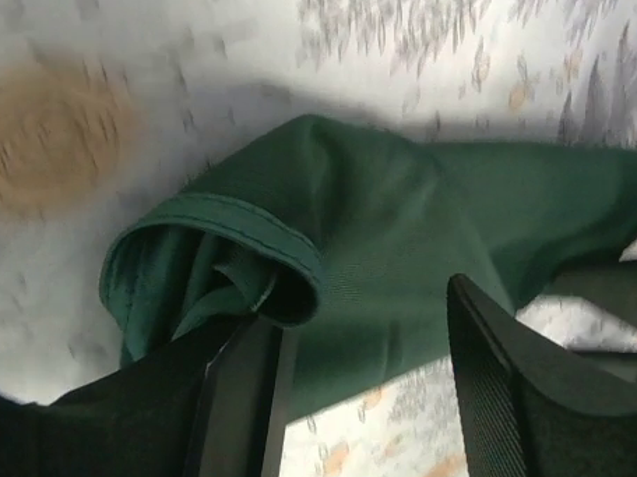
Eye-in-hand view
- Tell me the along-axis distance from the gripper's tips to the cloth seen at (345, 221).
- 1.4 cm
